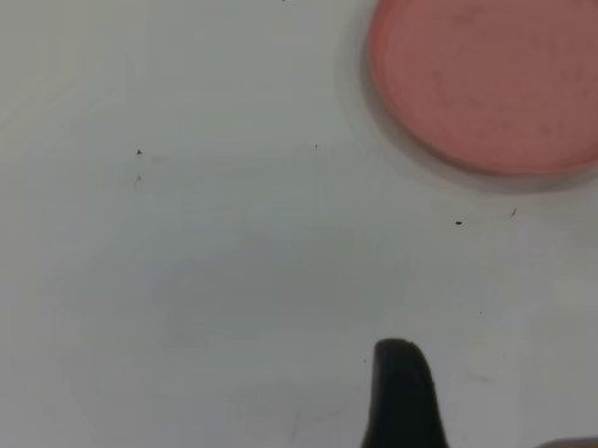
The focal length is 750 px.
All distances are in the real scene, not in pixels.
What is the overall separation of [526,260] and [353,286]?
106 mm

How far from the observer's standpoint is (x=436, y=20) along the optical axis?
0.54 meters

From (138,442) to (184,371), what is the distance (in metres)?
0.05

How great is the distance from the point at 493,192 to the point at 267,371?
182mm

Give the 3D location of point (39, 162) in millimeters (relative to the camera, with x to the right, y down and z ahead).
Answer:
(-169, -40, 490)

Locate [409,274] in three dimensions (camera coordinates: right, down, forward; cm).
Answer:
(6.7, 3.1, 45.7)

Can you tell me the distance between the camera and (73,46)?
1.740 ft

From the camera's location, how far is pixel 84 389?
427 mm

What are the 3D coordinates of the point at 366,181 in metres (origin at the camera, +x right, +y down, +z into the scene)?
(0.043, -0.028, 0.484)

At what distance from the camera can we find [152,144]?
49.6 cm

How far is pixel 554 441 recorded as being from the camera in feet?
1.37

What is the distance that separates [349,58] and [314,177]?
0.319 ft

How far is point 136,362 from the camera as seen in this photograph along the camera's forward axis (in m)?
0.43

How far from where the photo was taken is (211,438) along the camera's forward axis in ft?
1.36

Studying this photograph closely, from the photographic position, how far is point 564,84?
20.20 inches

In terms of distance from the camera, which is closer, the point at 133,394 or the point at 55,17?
the point at 133,394

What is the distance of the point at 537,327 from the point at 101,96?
318 millimetres

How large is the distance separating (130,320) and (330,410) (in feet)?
0.42

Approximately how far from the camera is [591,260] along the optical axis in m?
0.46

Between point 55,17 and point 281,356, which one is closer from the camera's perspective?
point 281,356
